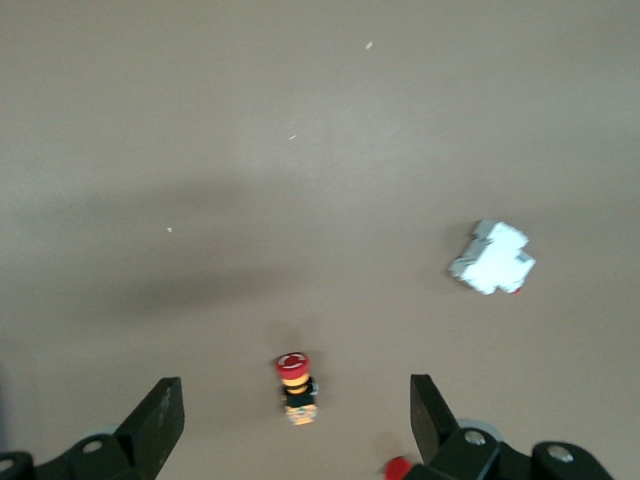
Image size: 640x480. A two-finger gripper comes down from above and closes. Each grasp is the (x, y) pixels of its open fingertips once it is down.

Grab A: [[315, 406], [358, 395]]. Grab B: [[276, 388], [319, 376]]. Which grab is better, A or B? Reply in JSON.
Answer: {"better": "B", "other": "finger_hits_object"}

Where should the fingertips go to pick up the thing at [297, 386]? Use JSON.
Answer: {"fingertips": [[274, 389], [323, 379]]}

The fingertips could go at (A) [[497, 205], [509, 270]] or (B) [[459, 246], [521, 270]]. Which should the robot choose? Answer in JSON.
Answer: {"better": "B", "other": "finger_hits_object"}

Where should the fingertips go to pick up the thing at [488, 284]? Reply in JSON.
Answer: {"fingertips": [[449, 275], [500, 219]]}

